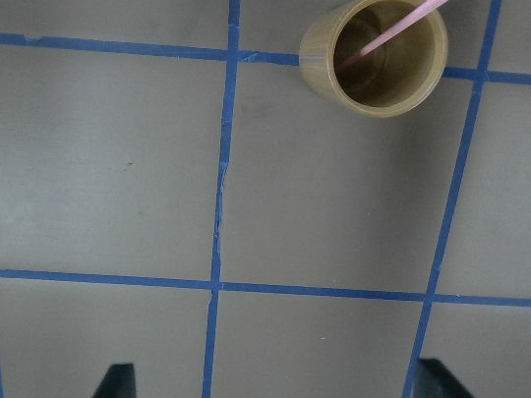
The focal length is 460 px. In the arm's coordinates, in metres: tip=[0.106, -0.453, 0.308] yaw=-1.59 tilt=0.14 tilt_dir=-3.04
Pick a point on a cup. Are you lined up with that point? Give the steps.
Cup: pixel (387, 83)
Spot straight below the gripper: (244, 186)
Offset right in the image: about 0.121 m
Offset up in the image: about 0.098 m
Image right, in the arm's axes = (cos(yaw), sin(yaw)) = (cos(-1.59), sin(-1.59)) = (-0.019, -1.000)
Image up, in the arm's axes = (-sin(yaw), cos(yaw)) = (1.000, -0.019)
Move = offset right * image right + offset up * image up = 0.121 * (-0.019, -1.000) + 0.098 * (1.000, -0.019) = (0.096, -0.123) m
Goal = tip + move = (0.106, -0.453) + (0.096, -0.123) = (0.202, -0.576) m
Distance to move = sqrt(0.096^2 + (-0.123)^2) = 0.156 m
Lined up (within 0.02 m)? 0.156 >= 0.02, so no
